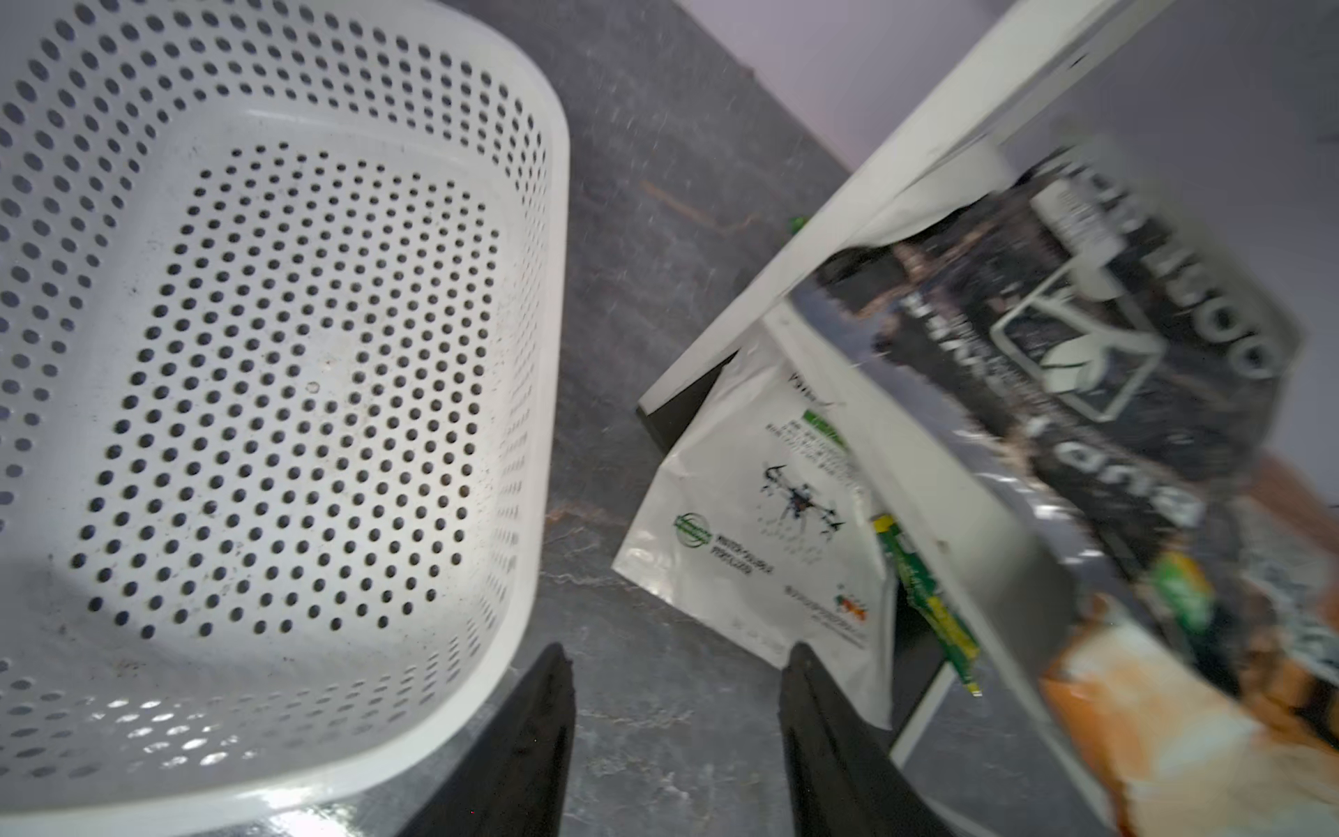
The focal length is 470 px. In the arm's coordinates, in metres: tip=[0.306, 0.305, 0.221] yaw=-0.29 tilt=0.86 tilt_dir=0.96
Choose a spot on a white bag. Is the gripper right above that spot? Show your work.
White bag: at (767, 508)
Spot straight below the gripper: (553, 613)
Gap right in the image ≈ 0.134 m
Gap up in the image ≈ 0.063 m
Image right, in the arm's axes = (cos(yaw), sin(yaw)) = (cos(-0.29), sin(-0.29)) = (0.958, -0.286)
Image up, in the arm's axes = (-sin(yaw), cos(yaw)) = (0.286, 0.958)
Move = gap right × image right + gap up × image up = 0.134 × (0.958, -0.286) + 0.063 × (0.286, 0.958) = (0.146, 0.022) m
New position = tip + move = (0.306, 0.305) + (0.146, 0.022) = (0.452, 0.327) m
Distance to move = √(0.146² + 0.022²) = 0.148 m
Lined up (within 0.02 m)? 0.148 ≥ 0.02, so no
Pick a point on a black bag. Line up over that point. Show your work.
Black bag: at (1086, 347)
Spot straight below the gripper: (553, 613)
Gap right in the image ≈ 0.182 m
Gap up in the image ≈ 0.103 m
Image right, in the arm's axes = (cos(yaw), sin(yaw)) = (cos(-0.29), sin(-0.29)) = (0.958, -0.286)
Image up, in the arm's axes = (-sin(yaw), cos(yaw)) = (0.286, 0.958)
Move = gap right × image right + gap up × image up = 0.182 × (0.958, -0.286) + 0.103 × (0.286, 0.958) = (0.204, 0.047) m
New position = tip + move = (0.306, 0.305) + (0.204, 0.047) = (0.510, 0.352) m
Distance to move = √(0.204² + 0.047²) = 0.209 m
Already lined up (within 0.02 m)? 0.209 ≥ 0.02, so no
